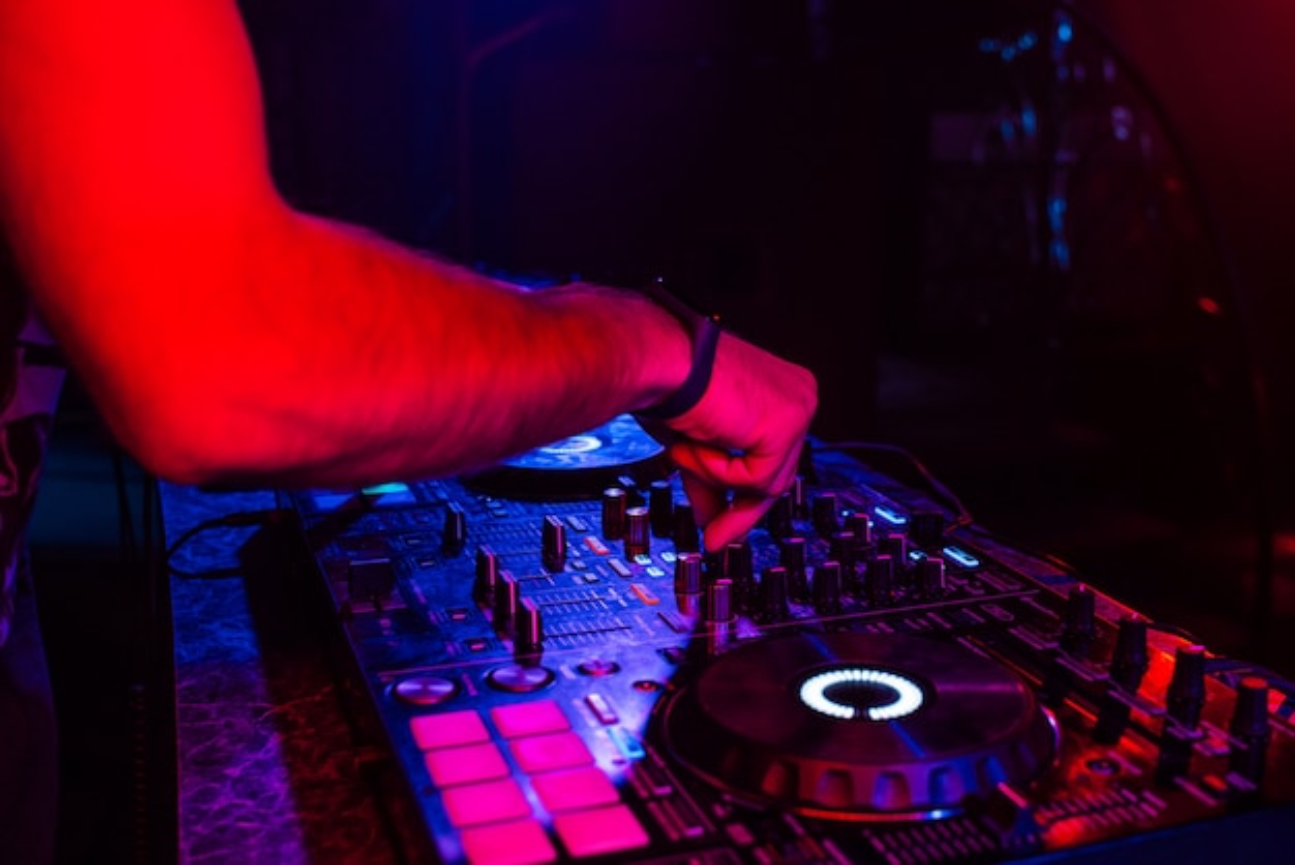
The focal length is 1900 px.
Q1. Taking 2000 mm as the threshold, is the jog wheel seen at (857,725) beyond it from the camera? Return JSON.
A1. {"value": false}

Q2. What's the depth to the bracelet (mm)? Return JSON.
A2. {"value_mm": 865}

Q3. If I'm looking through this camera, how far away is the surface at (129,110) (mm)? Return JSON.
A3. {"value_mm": 672}

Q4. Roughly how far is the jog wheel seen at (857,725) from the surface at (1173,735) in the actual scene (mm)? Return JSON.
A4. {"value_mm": 135}

